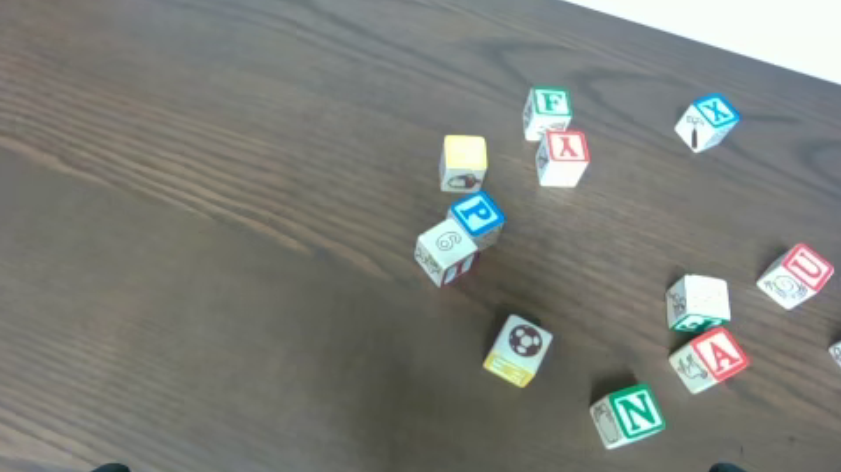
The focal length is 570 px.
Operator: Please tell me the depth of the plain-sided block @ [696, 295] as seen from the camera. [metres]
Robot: 0.383
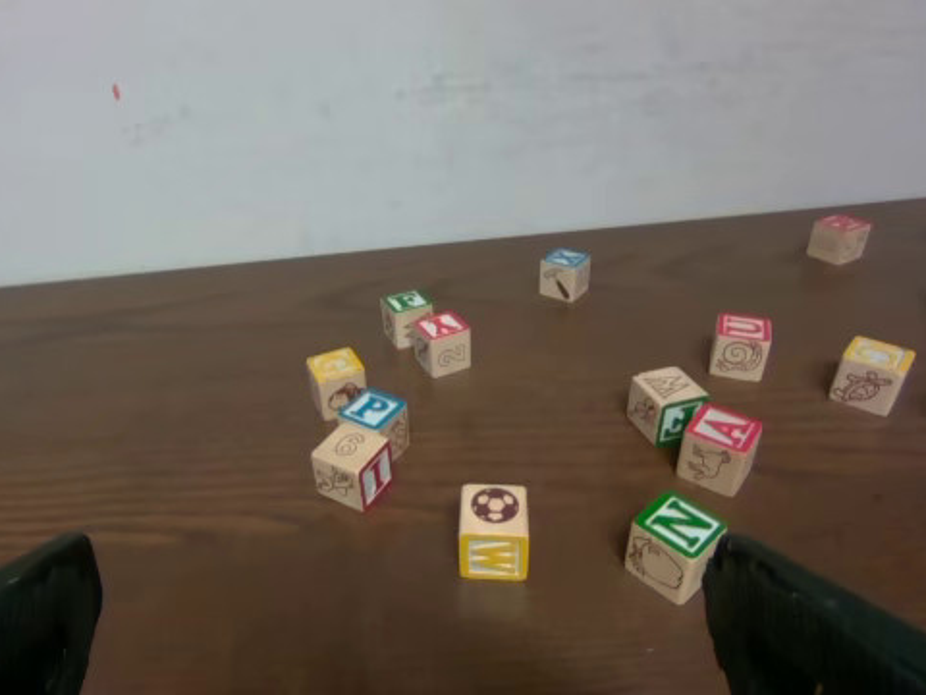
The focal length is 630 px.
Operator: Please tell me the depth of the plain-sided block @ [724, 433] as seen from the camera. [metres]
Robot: 0.309
